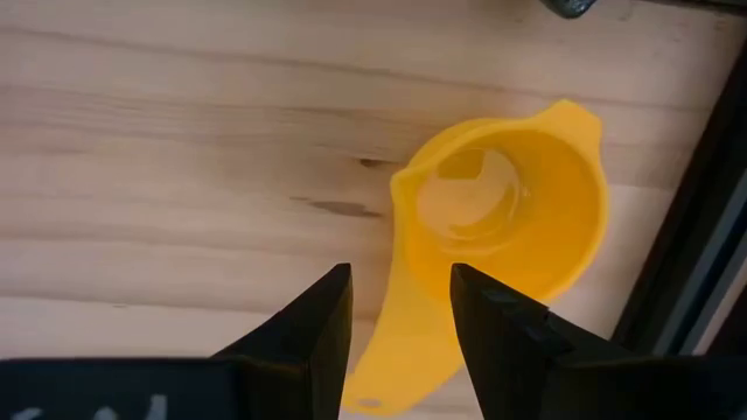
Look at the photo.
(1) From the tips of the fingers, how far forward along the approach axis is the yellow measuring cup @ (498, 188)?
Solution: The yellow measuring cup @ (498, 188) is 4.6 cm ahead.
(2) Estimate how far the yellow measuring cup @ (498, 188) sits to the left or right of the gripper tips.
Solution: Should be 4.0 cm to the right.
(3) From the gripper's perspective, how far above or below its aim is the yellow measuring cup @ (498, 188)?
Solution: Go 1.3 cm up.
